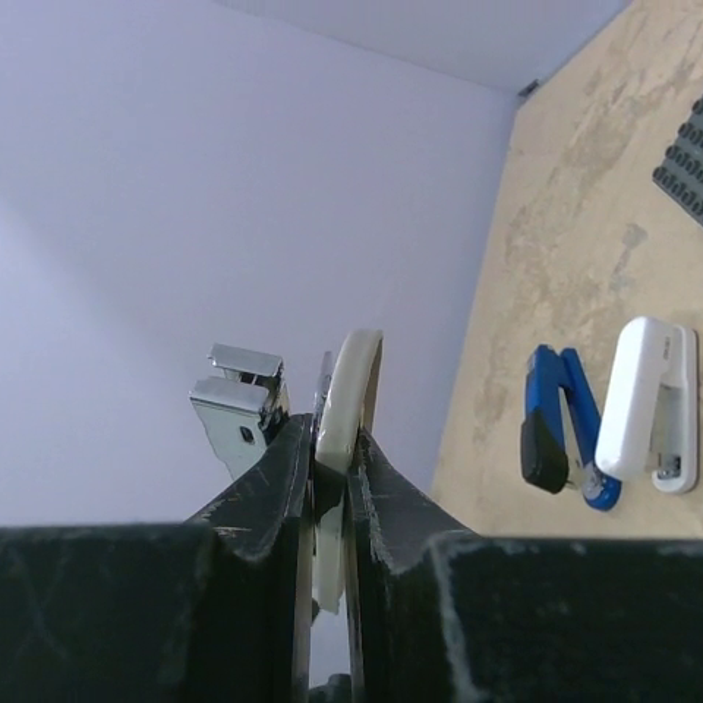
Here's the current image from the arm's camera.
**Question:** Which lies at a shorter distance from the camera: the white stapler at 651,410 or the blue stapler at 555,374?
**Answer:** The white stapler.

